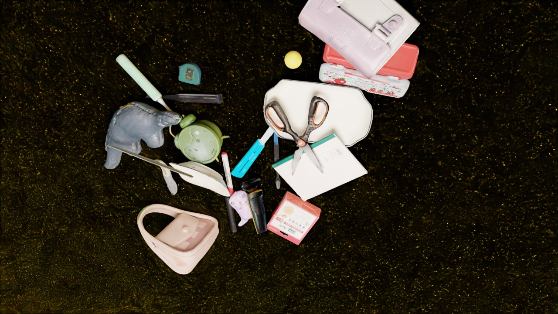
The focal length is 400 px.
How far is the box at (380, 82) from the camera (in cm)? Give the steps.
Opposite edges: (323, 54), (414, 72)
Actual span across the view ≈ 20.9 cm
Apparent span = √((414 − 323)² + (72 − 54)²) = 93 px
Depth = focal length × actual span ÷ apparent span = 400 × 20.9 ÷ 93 = 89.9 cm
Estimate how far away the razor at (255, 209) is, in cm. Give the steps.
Opposite edges: (250, 179), (258, 234)
Actual span across the view ≈ 15.8 cm
Apparent span = √((258 − 250)² + (234 − 179)²) = 56 px
Depth = focal length × actual span ÷ apparent span = 400 × 15.8 ÷ 56 = 112.9 cm
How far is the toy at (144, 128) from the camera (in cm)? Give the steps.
Opposite edges: (105, 149), (179, 114)
Actual span across the view ≈ 21.9 cm
Apparent span = √((179 − 105)² + (149 − 114)²) = 82 px
Depth = focal length × actual span ÷ apparent span = 400 × 21.9 ÷ 82 = 106.8 cm
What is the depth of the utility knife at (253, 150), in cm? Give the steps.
Opposite edges: (271, 128), (235, 176)
Actual span across the view ≈ 16.5 cm
Apparent span = √((271 − 235)² + (176 − 128)²) = 60 px
Depth = focal length × actual span ÷ apparent span = 400 × 16.5 ÷ 60 = 110.0 cm
